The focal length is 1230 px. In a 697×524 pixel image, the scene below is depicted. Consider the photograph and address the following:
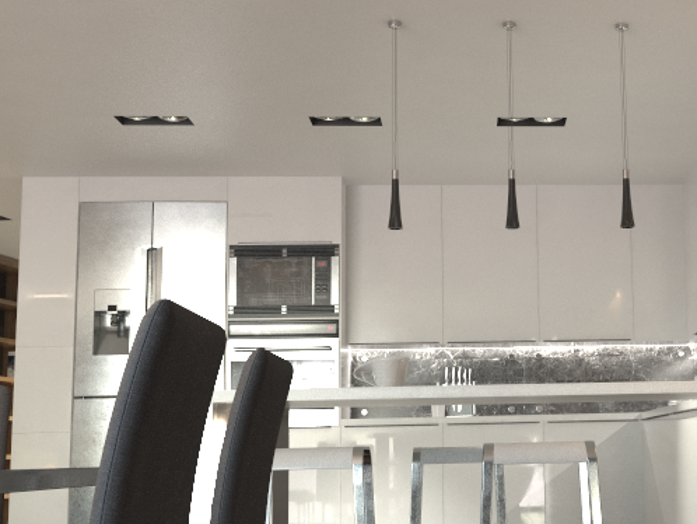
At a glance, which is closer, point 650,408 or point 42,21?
point 42,21

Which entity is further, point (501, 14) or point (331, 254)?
point (331, 254)

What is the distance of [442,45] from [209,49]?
0.99m

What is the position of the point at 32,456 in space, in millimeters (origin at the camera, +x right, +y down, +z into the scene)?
(-1813, 1142, 7748)

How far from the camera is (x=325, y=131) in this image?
676cm

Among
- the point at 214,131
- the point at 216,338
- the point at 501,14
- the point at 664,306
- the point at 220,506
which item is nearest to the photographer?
the point at 216,338

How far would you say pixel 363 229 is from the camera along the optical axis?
8.03 metres

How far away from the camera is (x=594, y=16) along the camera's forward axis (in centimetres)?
487

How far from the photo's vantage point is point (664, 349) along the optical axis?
8.05 m

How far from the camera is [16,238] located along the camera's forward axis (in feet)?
33.5

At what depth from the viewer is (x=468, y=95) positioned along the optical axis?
603cm

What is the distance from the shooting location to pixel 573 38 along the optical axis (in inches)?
203

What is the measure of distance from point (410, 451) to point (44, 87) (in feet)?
9.78

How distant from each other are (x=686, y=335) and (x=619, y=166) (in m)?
1.23

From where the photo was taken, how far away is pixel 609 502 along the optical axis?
7.36m

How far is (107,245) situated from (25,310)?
0.60 meters

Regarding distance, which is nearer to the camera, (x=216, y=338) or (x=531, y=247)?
(x=216, y=338)

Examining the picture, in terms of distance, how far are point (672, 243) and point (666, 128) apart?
4.92ft

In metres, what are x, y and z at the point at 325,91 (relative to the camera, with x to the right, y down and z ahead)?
(-0.10, -0.81, 6.04)

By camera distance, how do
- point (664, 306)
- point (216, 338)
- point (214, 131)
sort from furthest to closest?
point (664, 306) > point (214, 131) > point (216, 338)

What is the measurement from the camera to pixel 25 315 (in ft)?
25.9

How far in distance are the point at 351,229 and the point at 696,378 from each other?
2.39 meters

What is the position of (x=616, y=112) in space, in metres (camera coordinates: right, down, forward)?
(1.37, -0.77, 6.24)
